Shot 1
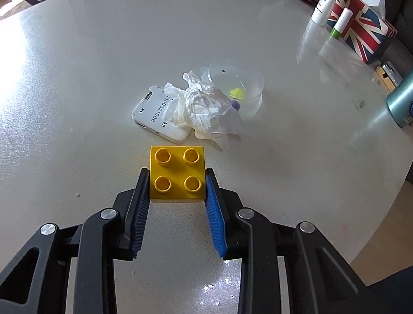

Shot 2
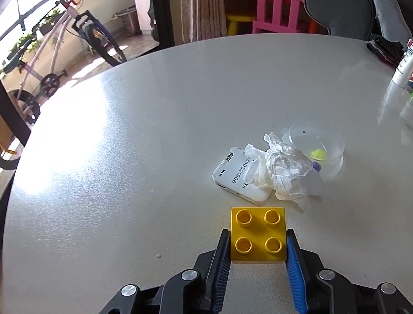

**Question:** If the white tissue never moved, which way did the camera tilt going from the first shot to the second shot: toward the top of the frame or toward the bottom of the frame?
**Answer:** toward the top of the frame

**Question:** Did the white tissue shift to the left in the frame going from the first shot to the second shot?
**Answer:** no

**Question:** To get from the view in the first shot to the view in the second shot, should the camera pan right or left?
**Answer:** left

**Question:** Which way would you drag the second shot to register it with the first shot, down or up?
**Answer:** up

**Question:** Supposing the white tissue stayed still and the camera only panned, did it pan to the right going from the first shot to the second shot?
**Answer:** no

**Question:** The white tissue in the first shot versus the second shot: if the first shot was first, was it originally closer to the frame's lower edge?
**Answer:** no

